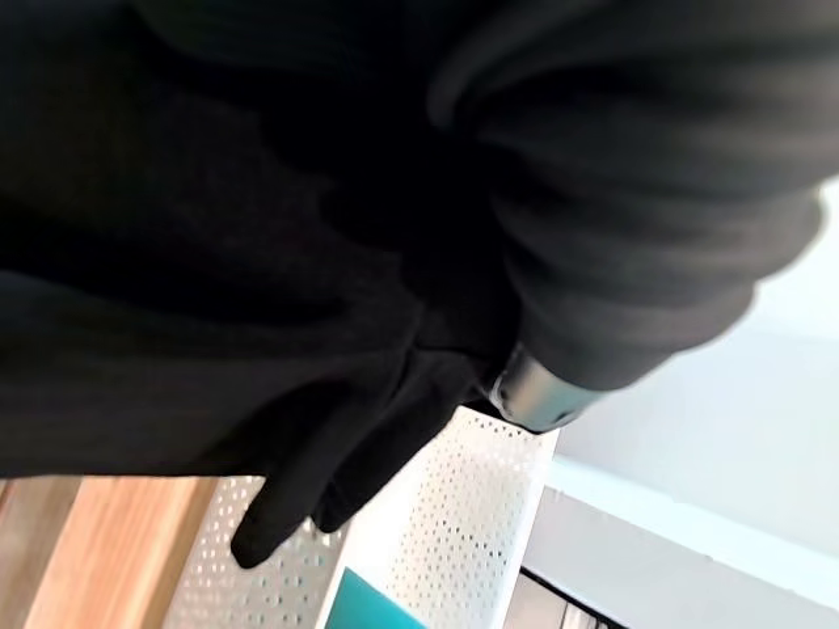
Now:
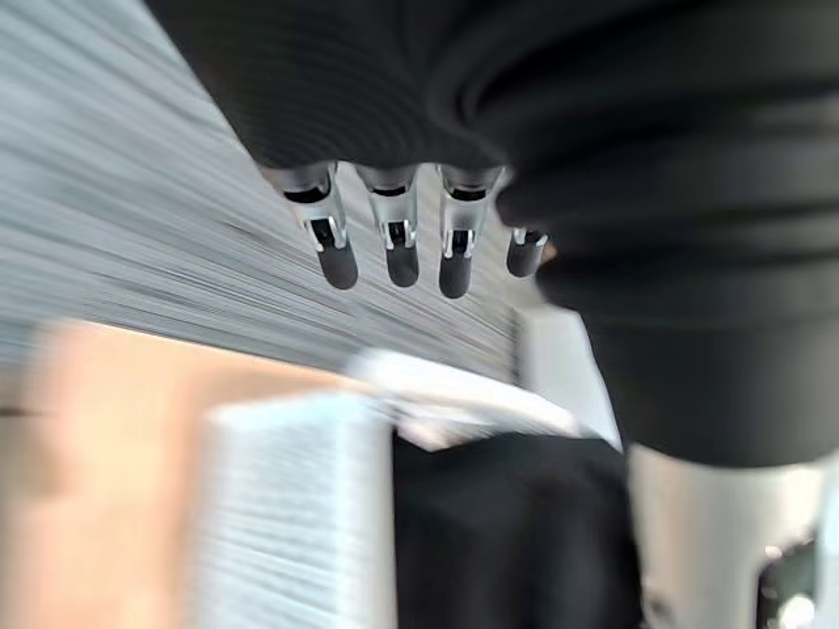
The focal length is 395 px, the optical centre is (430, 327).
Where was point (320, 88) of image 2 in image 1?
on the gripper
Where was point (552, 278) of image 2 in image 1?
moved
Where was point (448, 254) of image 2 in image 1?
moved
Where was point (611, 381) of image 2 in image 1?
moved
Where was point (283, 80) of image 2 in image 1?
on the gripper
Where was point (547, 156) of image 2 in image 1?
on the gripper
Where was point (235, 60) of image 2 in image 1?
on the gripper
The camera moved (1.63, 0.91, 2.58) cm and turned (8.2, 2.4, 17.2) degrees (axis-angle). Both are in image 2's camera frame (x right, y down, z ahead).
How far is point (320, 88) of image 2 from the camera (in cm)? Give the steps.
Same point in image 1: it moves with the camera, so can't triangulate
Depth by eye ~ 7.2 cm
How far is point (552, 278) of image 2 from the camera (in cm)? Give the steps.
Same point in image 1: it moved, so can't triangulate
Depth by eye ~ 10.8 cm
